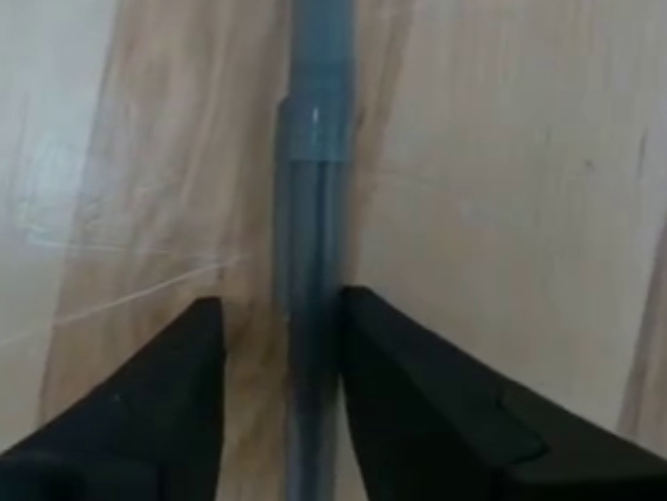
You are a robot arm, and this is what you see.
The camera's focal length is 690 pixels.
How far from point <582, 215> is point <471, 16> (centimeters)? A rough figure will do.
~3 cm.
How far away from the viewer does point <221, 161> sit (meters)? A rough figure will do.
~0.09 m.
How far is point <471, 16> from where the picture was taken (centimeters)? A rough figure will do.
~9 cm.
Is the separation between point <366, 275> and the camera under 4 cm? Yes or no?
No.
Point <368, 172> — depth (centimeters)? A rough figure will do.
~9 cm.
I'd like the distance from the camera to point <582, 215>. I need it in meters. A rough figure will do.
~0.09 m.
